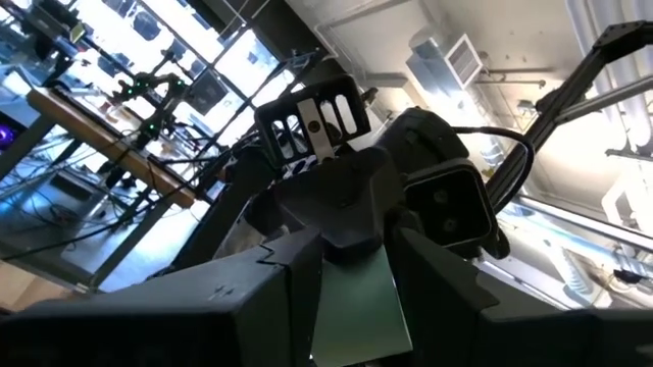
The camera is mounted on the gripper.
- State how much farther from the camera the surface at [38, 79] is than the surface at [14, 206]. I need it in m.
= 1.39
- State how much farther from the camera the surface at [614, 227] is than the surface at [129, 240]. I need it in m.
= 0.90
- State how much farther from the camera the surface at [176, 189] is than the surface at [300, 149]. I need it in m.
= 1.38
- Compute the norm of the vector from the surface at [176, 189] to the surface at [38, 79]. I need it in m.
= 2.94
